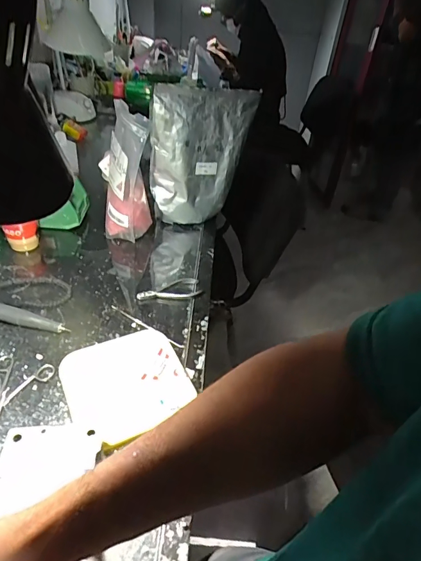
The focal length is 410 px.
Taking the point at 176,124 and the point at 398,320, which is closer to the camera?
the point at 398,320

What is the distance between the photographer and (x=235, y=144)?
36.72 inches

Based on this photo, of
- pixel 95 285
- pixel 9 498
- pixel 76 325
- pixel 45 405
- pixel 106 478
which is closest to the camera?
pixel 106 478

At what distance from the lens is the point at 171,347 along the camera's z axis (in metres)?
0.687

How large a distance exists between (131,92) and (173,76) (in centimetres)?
38.7

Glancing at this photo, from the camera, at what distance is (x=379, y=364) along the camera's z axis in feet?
0.874

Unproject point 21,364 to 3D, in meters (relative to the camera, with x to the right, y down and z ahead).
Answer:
(-0.297, 0.133, 0.643)

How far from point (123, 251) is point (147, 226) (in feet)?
0.265

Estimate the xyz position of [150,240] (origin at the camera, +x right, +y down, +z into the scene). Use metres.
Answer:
(-0.143, -0.095, 0.970)

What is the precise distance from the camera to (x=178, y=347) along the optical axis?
70.0cm

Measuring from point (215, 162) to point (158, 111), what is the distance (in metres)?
0.170

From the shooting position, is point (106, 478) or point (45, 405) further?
point (45, 405)

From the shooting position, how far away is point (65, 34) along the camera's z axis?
1.156 meters

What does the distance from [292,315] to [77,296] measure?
3.849ft

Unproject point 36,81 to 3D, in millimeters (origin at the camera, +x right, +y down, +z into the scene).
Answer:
(-575, -658, 1353)

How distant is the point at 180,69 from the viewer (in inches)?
79.70

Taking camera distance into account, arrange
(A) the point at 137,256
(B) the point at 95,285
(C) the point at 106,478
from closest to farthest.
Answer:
1. (C) the point at 106,478
2. (B) the point at 95,285
3. (A) the point at 137,256

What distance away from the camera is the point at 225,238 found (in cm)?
166.0

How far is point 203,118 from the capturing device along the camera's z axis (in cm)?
89.6

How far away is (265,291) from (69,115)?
1.028 metres

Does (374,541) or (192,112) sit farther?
(192,112)

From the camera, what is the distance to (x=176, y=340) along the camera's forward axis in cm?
71.4

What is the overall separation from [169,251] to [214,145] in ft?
0.944
